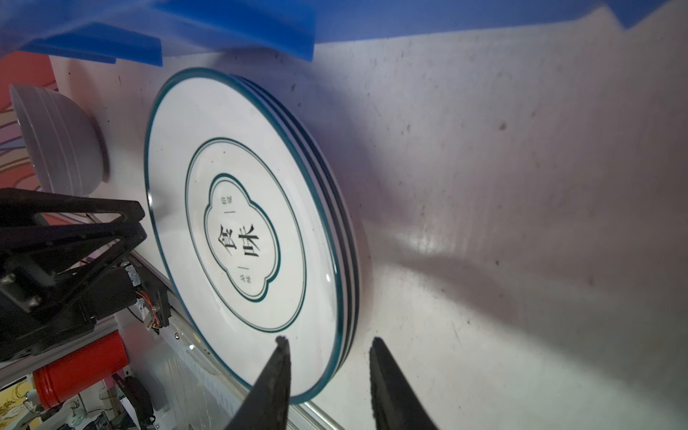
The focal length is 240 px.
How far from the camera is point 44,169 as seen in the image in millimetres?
303

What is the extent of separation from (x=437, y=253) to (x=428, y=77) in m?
0.07

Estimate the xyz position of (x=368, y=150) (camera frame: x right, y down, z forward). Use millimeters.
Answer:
(18, -28, 112)

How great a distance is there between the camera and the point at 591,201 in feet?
0.25

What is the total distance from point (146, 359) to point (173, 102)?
0.61 m

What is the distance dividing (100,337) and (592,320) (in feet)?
3.05

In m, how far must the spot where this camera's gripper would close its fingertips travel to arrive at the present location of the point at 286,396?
0.02

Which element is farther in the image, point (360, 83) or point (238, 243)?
point (238, 243)

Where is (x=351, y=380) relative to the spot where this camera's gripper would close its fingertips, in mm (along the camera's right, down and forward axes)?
(15, 53, 66)

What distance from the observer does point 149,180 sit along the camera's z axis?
0.19 m

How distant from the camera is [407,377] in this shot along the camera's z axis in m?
0.13

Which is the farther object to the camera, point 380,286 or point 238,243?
point 238,243

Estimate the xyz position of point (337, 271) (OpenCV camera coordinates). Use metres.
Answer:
(0.003, 0.022, 0.097)

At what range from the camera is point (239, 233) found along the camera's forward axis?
6.58 inches

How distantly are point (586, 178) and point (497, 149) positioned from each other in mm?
25

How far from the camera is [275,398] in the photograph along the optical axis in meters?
0.07

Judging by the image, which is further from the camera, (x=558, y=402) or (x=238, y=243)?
(x=238, y=243)

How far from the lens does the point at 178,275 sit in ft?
0.70

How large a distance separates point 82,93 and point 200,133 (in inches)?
15.17

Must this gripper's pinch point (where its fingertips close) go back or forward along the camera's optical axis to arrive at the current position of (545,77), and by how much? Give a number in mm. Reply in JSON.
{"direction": "back", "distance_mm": 21}

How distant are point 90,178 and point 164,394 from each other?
433mm

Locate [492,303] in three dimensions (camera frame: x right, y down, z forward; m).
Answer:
(0.067, 0.035, 0.100)

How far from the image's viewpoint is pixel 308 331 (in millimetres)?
140

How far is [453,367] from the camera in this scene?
117mm

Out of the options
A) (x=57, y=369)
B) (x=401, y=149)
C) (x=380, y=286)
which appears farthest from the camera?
(x=57, y=369)

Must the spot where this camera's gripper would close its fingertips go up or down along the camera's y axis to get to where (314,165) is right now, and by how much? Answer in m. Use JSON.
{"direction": "up", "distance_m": 0.069}

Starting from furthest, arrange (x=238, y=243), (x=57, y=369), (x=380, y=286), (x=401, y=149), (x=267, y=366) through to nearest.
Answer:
(x=57, y=369), (x=238, y=243), (x=380, y=286), (x=401, y=149), (x=267, y=366)
